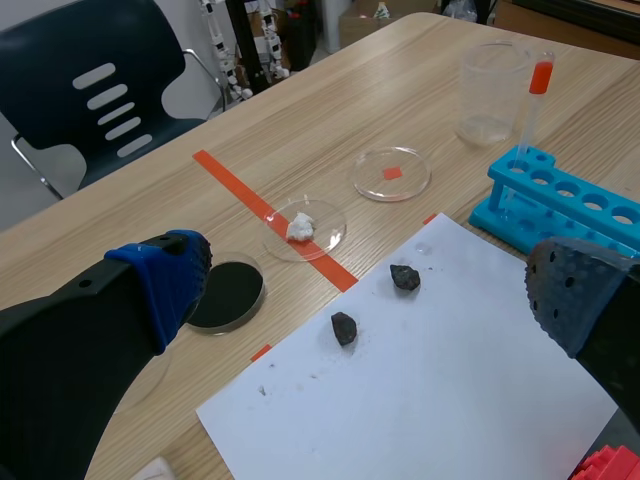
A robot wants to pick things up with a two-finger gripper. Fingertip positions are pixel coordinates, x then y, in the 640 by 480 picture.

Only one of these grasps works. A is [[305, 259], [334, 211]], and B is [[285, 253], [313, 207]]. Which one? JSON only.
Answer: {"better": "B", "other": "misses"}

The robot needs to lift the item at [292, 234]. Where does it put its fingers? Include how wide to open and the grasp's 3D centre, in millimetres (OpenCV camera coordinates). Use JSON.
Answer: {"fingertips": [[278, 225], [328, 237]], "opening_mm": 61, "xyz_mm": [-22, -17, 426]}

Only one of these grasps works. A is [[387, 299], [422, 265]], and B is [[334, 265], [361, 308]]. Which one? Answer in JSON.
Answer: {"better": "A", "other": "misses"}

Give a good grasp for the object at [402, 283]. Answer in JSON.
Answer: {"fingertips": [[389, 260], [420, 303]]}

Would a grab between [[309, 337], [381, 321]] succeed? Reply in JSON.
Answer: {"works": true}

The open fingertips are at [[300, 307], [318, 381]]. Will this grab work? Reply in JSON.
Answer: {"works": false, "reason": "misses"}

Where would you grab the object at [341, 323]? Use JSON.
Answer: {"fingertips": [[322, 333], [368, 326]]}

